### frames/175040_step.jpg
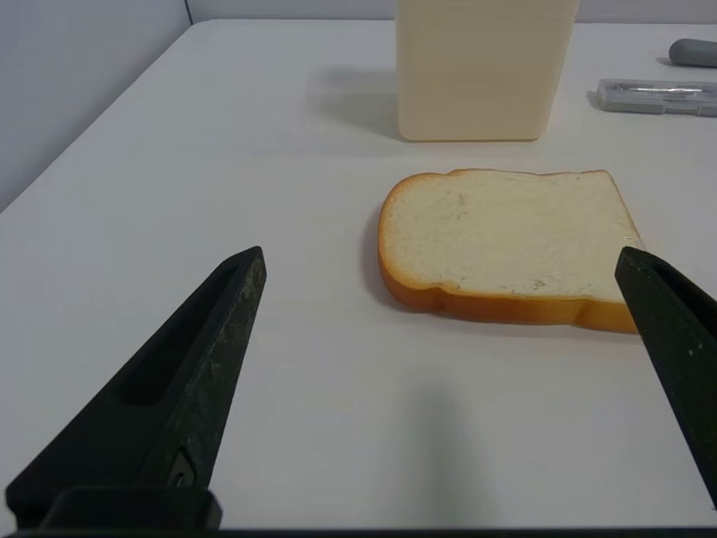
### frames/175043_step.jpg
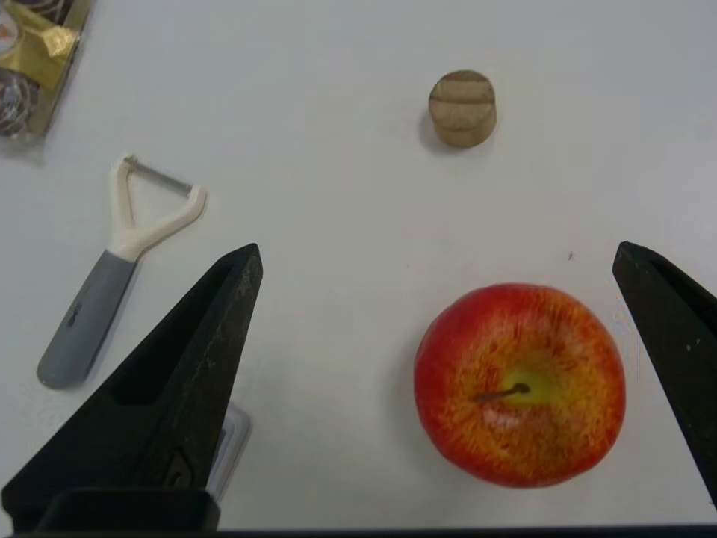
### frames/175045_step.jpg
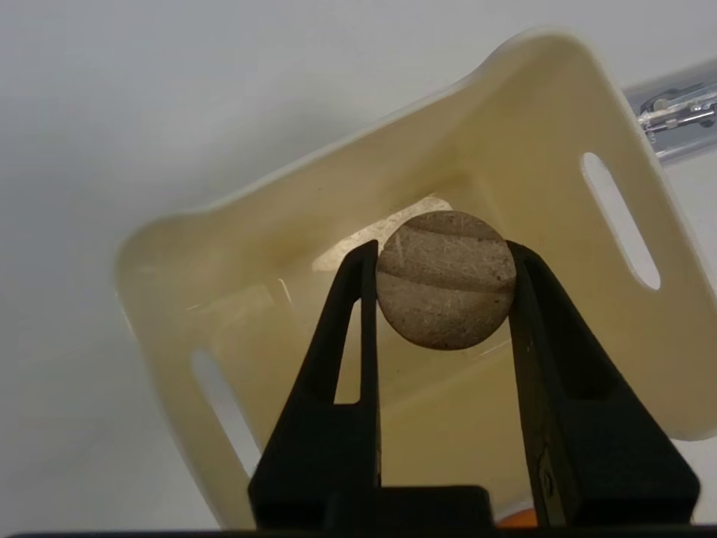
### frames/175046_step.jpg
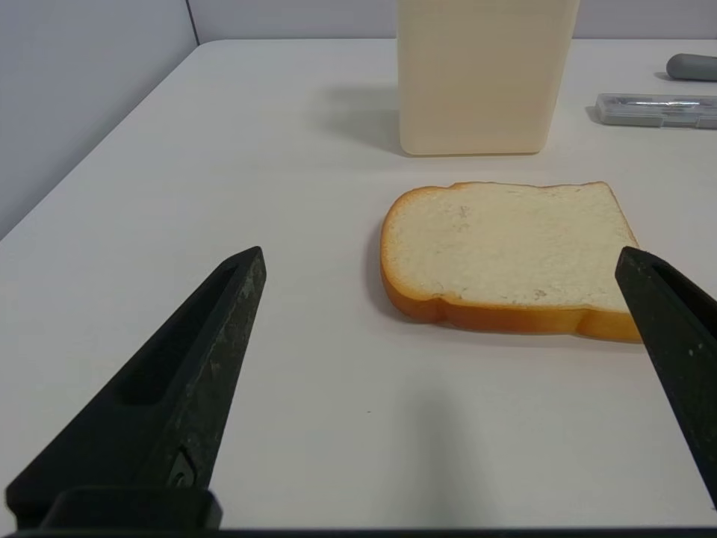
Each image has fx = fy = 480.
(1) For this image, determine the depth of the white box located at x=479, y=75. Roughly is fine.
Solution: around 31 centimetres
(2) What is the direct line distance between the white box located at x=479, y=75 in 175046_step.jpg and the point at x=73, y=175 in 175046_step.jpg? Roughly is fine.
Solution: around 29 centimetres
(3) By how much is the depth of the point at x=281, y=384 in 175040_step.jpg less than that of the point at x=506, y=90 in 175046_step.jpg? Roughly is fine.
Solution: 11 centimetres
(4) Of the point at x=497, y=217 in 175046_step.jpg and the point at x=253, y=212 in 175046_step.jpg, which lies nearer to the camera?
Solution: the point at x=497, y=217 in 175046_step.jpg
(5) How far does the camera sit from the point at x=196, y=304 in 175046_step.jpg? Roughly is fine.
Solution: around 10 centimetres
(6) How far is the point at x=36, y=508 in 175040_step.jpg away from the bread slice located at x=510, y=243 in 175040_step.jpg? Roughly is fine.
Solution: around 21 centimetres
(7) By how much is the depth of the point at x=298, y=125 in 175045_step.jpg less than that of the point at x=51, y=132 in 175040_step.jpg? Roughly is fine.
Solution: 13 centimetres
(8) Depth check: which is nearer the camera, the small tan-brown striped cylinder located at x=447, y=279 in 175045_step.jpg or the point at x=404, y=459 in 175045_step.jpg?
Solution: the small tan-brown striped cylinder located at x=447, y=279 in 175045_step.jpg
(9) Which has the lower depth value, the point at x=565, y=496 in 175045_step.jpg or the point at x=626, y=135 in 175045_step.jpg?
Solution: the point at x=565, y=496 in 175045_step.jpg
